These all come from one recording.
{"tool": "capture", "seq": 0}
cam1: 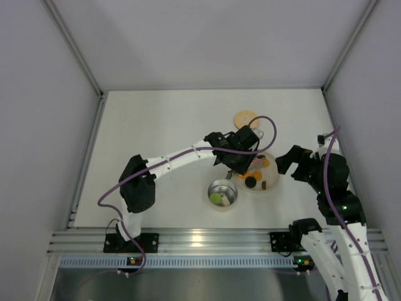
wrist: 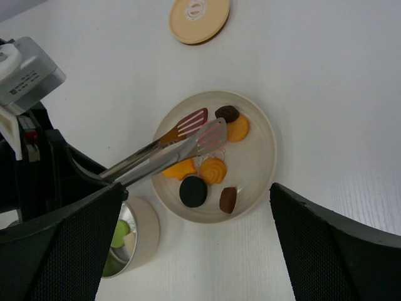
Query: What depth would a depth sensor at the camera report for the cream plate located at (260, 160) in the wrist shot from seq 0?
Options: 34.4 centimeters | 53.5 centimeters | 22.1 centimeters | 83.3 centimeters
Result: 34.4 centimeters
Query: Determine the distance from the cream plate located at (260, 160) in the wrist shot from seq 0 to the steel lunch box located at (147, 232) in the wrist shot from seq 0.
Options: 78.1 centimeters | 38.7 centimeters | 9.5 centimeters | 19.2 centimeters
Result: 19.2 centimeters
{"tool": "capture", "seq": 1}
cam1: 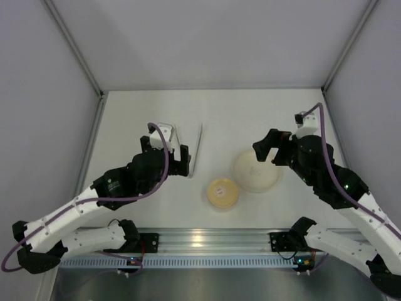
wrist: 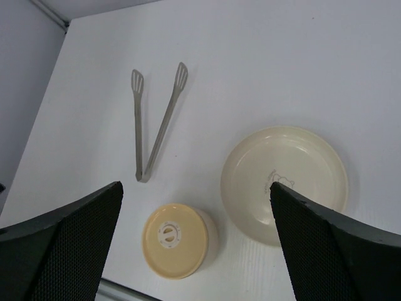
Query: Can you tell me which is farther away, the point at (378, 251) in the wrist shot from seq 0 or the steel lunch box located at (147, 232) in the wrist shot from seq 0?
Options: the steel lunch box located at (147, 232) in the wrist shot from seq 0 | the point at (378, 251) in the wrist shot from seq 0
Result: the steel lunch box located at (147, 232) in the wrist shot from seq 0
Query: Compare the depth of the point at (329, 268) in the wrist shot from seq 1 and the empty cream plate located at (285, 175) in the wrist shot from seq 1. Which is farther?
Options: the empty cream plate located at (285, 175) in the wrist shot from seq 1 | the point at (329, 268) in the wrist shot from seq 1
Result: the empty cream plate located at (285, 175) in the wrist shot from seq 1
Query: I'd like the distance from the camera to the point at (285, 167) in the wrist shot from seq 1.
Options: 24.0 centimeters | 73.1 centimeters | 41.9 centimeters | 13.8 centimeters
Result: 41.9 centimeters
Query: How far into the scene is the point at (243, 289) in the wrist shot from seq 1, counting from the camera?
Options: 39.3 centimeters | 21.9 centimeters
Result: 39.3 centimeters
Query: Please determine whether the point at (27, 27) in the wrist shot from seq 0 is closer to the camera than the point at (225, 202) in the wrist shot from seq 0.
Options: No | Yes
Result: No
